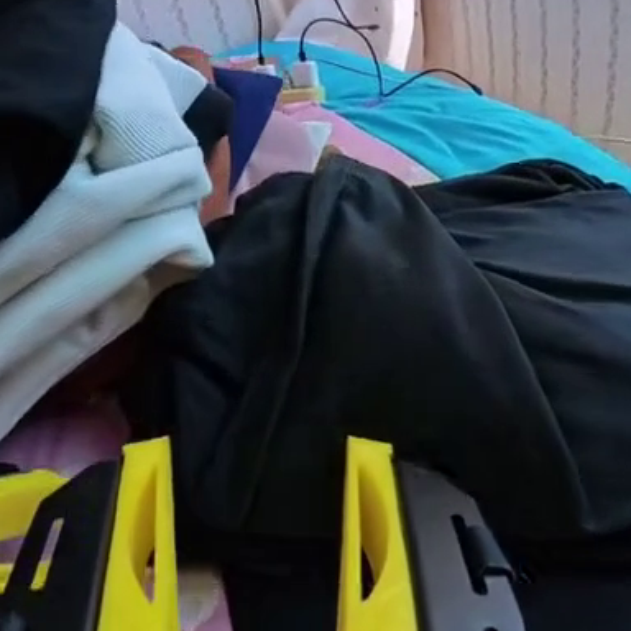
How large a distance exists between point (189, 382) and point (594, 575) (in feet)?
0.948

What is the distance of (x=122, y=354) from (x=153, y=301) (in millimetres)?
79

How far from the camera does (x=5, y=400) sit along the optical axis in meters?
0.257

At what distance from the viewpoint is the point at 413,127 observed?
98.2cm

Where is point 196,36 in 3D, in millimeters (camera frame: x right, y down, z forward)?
(-493, -1305, 1939)

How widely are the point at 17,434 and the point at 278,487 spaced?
0.985ft

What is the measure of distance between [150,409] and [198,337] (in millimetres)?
73

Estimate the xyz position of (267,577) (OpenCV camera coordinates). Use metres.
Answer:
(-0.029, 0.166, 0.261)

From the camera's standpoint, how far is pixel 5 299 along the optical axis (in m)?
0.225

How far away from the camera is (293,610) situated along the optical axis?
0.243 metres

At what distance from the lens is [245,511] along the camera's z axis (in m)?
0.258

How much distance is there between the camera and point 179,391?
0.960 feet

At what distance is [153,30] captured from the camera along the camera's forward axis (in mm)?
1889

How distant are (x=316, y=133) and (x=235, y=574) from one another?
564 millimetres

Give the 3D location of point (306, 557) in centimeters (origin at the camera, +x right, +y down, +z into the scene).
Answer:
(-0.3, 15.1, 26.3)

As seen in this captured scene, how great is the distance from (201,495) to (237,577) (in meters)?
0.063

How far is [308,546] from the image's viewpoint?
0.265 metres

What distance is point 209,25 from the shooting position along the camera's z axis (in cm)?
191.7
